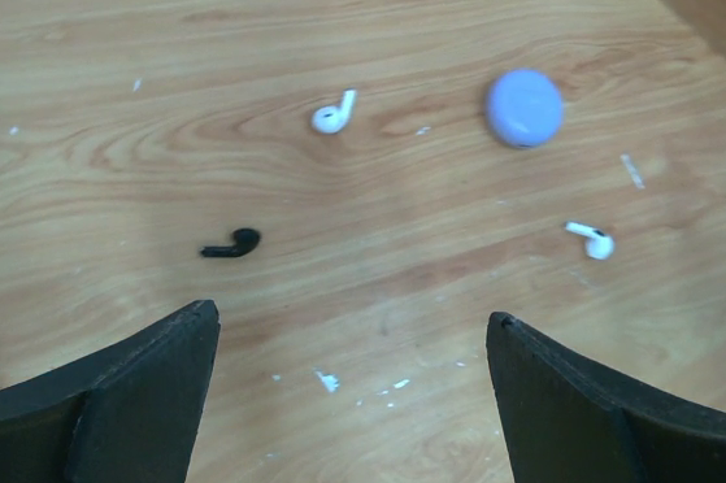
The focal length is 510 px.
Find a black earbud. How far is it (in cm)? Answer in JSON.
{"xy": [243, 240], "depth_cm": 27.0}
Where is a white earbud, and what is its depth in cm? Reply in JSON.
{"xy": [335, 114], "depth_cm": 28.9}
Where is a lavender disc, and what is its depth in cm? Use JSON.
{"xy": [525, 107], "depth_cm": 30.9}
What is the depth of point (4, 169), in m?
0.251
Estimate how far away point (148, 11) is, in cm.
28.0
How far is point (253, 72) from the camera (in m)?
0.290
